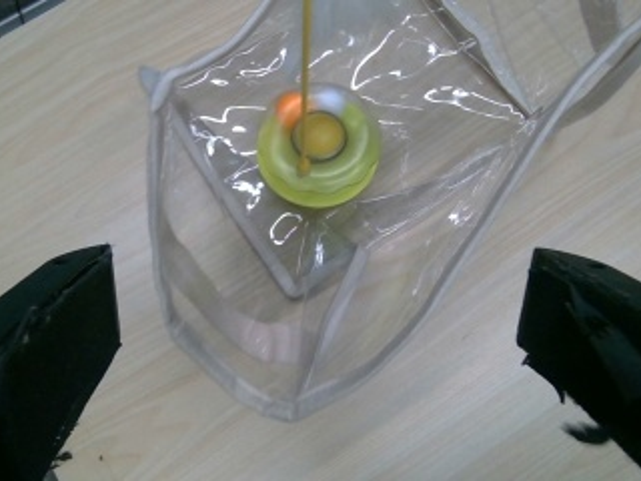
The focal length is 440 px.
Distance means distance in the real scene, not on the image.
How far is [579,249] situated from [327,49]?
0.255 m

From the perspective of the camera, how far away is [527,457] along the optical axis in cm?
32.3

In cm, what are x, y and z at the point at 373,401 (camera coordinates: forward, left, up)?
(32.2, -3.8, -11.8)

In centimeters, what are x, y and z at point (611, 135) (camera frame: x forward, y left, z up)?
(37.0, -23.1, 8.4)

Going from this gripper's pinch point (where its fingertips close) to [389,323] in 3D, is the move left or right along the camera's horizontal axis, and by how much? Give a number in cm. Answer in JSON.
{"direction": "right", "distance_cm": 5.2}

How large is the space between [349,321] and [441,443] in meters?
0.107

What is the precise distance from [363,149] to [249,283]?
5.11 inches

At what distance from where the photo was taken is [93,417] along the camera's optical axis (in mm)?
304

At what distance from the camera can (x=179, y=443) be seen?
0.306 meters

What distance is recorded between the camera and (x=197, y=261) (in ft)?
1.078

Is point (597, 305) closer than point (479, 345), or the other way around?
point (597, 305)

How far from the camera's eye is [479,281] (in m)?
0.342

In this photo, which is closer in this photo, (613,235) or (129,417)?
(129,417)

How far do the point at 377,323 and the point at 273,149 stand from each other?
0.491ft

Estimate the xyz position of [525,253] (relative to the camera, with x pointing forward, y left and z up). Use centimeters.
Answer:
(34.8, -15.5, -1.0)

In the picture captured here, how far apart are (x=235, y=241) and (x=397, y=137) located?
0.155 metres

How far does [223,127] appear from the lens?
1.136 ft

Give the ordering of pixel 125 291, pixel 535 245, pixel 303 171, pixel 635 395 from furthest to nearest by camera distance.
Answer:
pixel 535 245 > pixel 125 291 > pixel 303 171 > pixel 635 395

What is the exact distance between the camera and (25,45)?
349 mm

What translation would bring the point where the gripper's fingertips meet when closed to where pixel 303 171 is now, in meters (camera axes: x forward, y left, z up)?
(0.176, 0.011, 0.052)

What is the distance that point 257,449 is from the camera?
1.016 feet

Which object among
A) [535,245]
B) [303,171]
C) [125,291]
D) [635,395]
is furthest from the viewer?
[535,245]

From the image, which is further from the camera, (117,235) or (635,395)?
(117,235)

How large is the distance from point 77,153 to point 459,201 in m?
0.310

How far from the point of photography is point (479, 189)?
354 mm

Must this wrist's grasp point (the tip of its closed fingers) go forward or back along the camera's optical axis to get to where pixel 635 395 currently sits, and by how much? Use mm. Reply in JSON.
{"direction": "back", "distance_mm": 43}

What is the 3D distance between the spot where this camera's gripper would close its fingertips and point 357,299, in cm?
22.6
